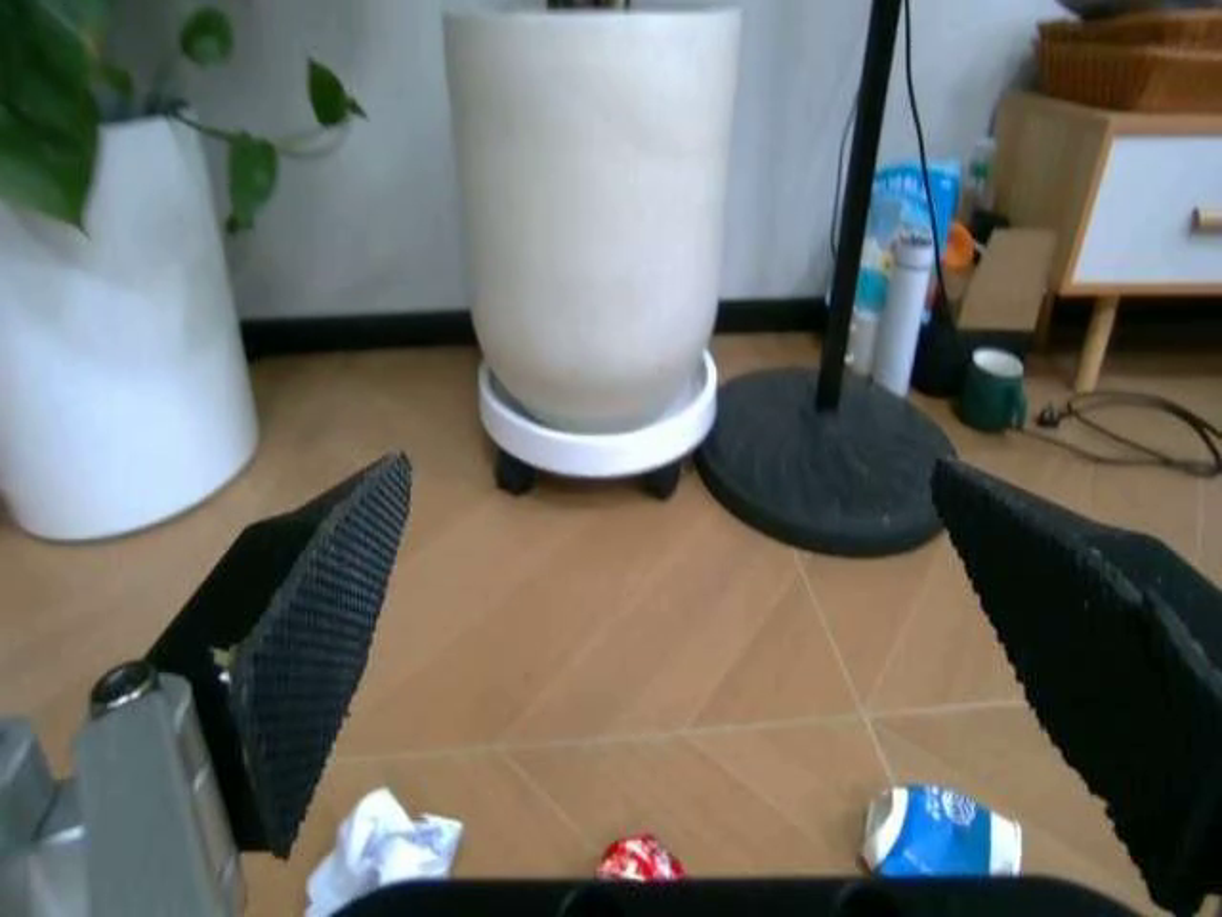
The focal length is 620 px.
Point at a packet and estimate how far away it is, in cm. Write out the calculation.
Location: (940, 833)
Opposite edges: (863, 830), (1020, 830)
Span in pixels = 1020 - 863 = 157 px
Physical span ≈ 13.4 cm
Distance from the camera = focal length × physical span / span in pixels = 620 × 13.4 / 157 = 52.9 cm
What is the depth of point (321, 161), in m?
1.169
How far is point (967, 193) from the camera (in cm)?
120.3
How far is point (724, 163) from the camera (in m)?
0.805
